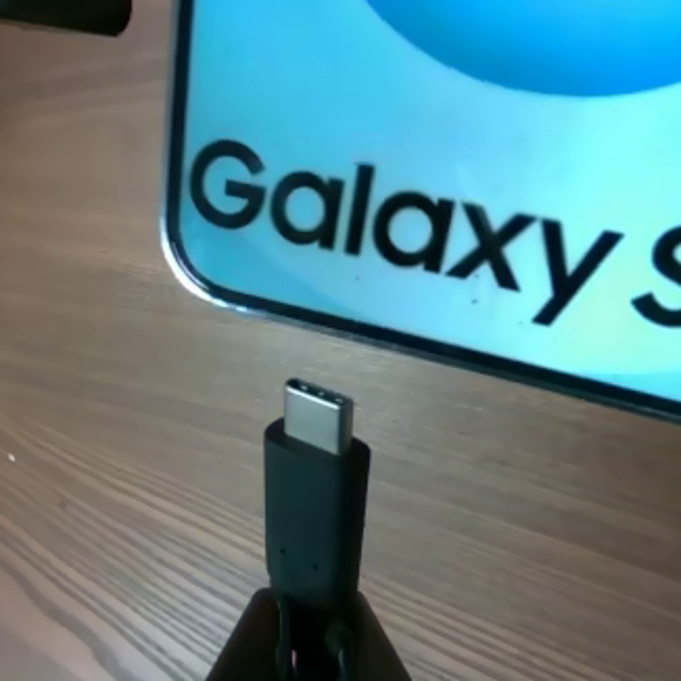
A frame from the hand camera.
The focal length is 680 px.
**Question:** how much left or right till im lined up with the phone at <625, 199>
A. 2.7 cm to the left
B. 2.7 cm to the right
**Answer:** B.

